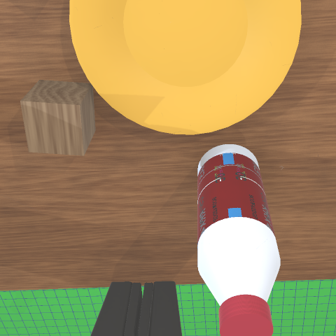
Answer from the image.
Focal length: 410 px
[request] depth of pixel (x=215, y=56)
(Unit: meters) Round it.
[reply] 0.31 m.
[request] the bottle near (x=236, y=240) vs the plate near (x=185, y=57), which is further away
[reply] The plate.
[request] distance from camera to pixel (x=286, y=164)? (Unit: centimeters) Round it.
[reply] 36 cm.
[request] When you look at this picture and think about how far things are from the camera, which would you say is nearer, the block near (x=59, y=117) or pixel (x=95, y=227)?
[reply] The block near (x=59, y=117).
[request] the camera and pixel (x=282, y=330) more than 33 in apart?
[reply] Yes.
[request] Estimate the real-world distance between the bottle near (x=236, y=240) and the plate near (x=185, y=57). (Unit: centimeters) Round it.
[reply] 14 cm.
